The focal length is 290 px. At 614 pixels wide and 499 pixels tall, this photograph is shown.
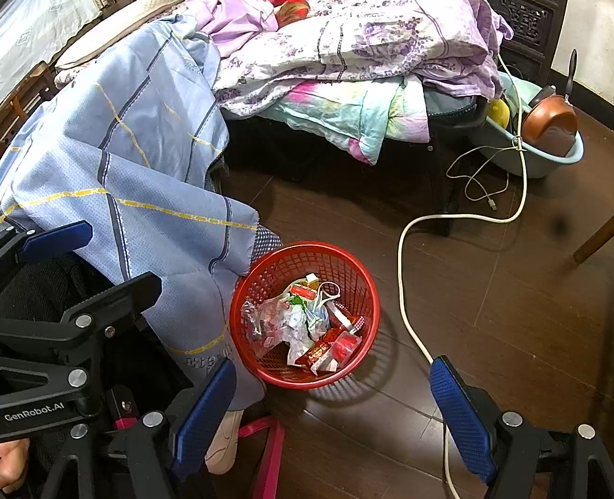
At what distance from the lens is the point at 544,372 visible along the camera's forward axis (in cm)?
39.3

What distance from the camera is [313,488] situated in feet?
1.33

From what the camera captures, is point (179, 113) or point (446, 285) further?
point (446, 285)

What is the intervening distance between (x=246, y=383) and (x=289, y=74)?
0.46 metres

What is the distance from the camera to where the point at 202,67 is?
485 mm

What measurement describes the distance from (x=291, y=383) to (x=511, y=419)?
31.4 cm

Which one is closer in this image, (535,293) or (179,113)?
(179,113)

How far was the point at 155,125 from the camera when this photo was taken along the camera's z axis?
1.078 ft

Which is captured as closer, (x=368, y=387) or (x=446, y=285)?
(x=368, y=387)

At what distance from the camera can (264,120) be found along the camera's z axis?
0.60m

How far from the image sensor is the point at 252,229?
379 mm

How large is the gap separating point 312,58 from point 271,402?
60.4 cm

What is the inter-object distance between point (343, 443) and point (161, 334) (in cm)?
39.7

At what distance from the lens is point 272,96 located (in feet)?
1.48

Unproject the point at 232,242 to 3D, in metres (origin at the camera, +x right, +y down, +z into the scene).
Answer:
(-0.091, -0.010, 0.345)

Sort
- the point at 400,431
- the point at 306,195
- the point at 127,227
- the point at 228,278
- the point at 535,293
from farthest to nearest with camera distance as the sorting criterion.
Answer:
the point at 306,195 > the point at 535,293 > the point at 400,431 > the point at 228,278 > the point at 127,227

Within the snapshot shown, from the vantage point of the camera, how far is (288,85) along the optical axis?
1.412ft

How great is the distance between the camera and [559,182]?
0.58 m

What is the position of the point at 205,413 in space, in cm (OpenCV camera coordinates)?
(-3.4, 5.1, 7.8)

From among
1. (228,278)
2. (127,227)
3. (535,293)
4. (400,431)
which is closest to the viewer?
(127,227)

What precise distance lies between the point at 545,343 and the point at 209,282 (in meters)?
0.63

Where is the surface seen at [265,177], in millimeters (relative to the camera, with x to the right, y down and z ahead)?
(-114, -195, 763)

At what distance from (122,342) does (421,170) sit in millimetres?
708
